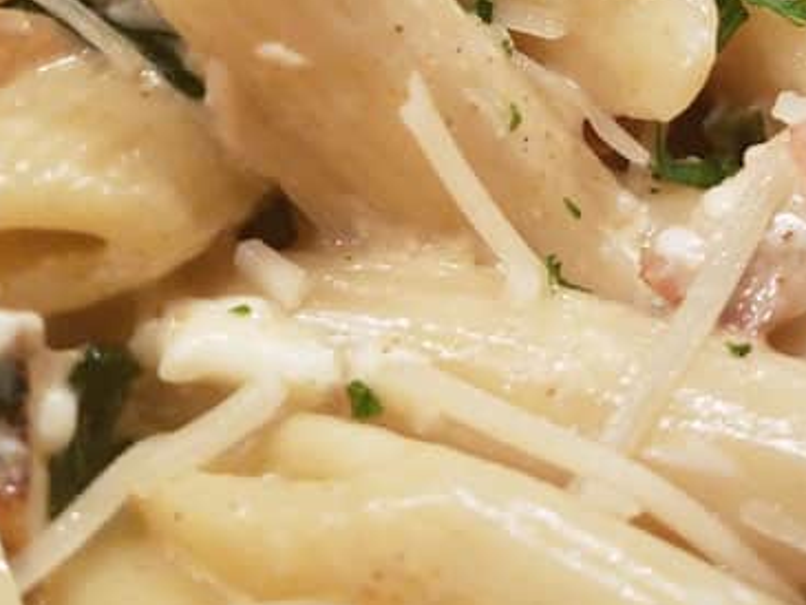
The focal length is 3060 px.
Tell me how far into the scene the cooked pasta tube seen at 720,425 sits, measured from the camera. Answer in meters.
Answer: 0.169
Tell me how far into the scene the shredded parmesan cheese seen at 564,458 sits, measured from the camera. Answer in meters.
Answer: 0.166
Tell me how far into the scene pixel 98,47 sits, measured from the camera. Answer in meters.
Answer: 0.179
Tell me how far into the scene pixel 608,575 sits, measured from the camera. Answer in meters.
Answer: 0.162
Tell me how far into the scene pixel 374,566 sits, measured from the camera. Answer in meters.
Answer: 0.163
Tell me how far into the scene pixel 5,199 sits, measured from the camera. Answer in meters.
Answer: 0.168
